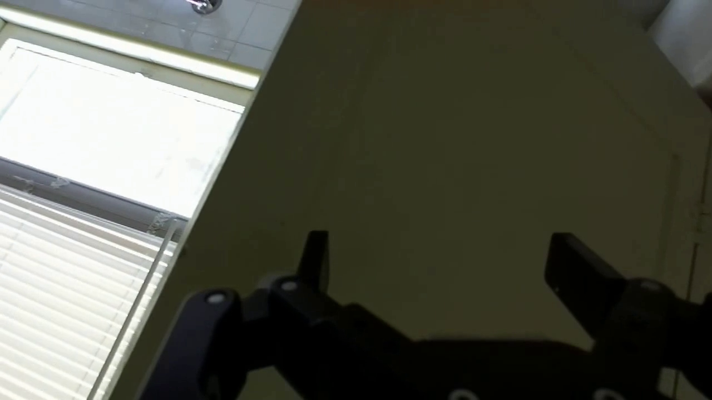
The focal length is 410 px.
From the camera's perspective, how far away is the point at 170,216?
791mm

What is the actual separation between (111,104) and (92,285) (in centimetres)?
43.8

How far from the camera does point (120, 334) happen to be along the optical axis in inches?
28.01

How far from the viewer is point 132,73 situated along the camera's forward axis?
970 mm

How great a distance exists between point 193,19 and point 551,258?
38.50 inches

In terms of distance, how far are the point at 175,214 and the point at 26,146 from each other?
0.442 m

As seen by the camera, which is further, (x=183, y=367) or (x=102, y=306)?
(x=102, y=306)

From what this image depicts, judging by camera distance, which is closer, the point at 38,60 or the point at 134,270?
the point at 134,270

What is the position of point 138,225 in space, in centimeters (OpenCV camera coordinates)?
(-42.7, 4.7, 79.1)

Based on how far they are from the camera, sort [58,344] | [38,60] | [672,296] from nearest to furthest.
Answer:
1. [672,296]
2. [58,344]
3. [38,60]

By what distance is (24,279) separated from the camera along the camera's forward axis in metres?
0.771

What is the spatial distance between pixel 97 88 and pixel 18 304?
0.507 meters

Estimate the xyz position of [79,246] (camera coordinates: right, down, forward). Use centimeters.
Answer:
(-53.5, 8.6, 78.2)

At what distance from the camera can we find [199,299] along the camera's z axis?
106 millimetres

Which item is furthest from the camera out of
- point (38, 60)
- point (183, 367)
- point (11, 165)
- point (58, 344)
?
point (38, 60)

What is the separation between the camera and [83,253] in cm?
77.7

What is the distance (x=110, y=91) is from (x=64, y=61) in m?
0.170

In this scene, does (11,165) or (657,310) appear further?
(11,165)

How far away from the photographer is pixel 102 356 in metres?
0.711

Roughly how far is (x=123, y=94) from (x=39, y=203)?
0.993 ft

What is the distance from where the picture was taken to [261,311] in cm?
11.2

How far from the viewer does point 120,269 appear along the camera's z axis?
0.758m

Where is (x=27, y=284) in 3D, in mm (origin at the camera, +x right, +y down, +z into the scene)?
(-623, 156, 767)
